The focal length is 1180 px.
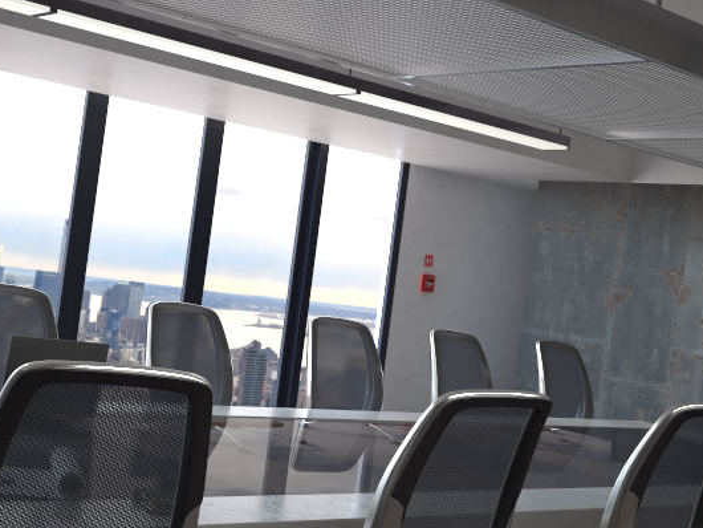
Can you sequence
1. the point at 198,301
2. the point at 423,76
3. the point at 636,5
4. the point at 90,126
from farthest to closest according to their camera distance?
the point at 198,301 → the point at 90,126 → the point at 423,76 → the point at 636,5

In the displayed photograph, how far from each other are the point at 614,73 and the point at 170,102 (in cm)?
481

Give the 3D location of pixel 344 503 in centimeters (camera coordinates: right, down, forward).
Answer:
(-2, 67, 332)

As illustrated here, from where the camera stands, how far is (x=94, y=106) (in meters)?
9.01

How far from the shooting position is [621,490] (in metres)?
3.40

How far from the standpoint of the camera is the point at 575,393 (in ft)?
24.3

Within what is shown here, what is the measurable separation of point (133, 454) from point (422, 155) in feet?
27.1

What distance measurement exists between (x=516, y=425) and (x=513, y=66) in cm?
214

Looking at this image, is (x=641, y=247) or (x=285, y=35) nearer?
(x=285, y=35)

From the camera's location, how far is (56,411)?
219cm

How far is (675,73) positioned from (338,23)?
51.6 inches

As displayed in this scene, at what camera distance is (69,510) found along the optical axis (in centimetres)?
228

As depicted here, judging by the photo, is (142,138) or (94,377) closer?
(94,377)

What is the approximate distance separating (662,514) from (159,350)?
2481 mm

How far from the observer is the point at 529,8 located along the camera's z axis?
3.81 metres

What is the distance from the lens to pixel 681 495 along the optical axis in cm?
367

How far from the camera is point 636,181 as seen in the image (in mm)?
10493

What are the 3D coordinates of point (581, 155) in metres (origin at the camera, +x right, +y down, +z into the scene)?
(1.92, -0.91, 10.04)

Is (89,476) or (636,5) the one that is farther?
(636,5)

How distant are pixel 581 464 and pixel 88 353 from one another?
2077 mm

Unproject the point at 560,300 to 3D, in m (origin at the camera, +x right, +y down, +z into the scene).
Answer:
(1.90, 0.33, 10.95)

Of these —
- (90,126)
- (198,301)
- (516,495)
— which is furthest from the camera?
(198,301)

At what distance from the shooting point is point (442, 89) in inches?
217
